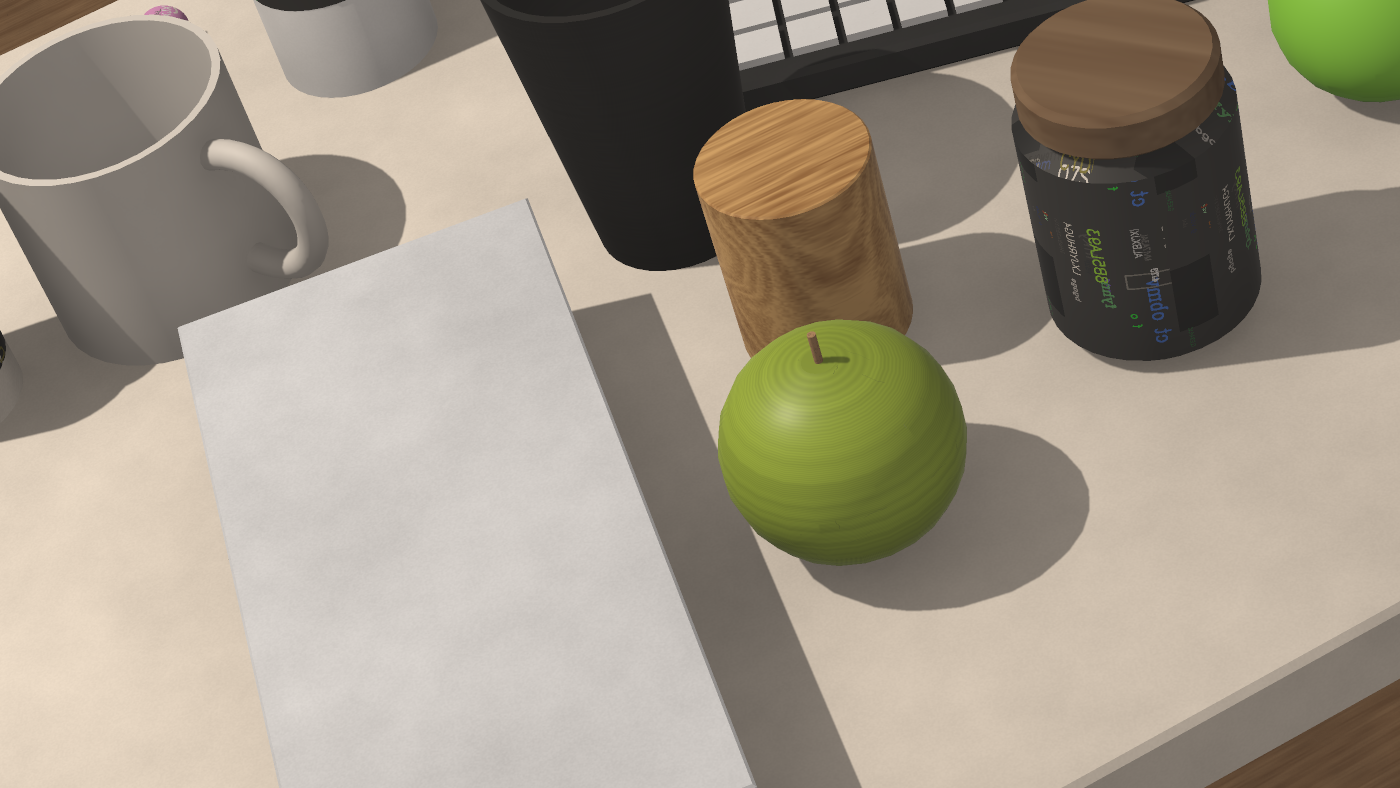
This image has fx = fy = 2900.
- If you measured from the camera, would the jar at x=1135, y=177 or the point at x=1336, y=770 be closer?
- the jar at x=1135, y=177
- Does the cylinder at x=801, y=221 lie beyond 20in of the camera? Write 1 for yes and 0 for no.
- 1
- Tell me how far into the scene the mug at x=154, y=205 sits, measured from the camera. Measure in inches. No need to be exact.
- 37in
- What is the depth value of the point at x=454, y=6 (inches)? No need to be exact.
- 43in
- Camera distance of the point at x=669, y=222 (inches)? No need to be exact.
- 37in
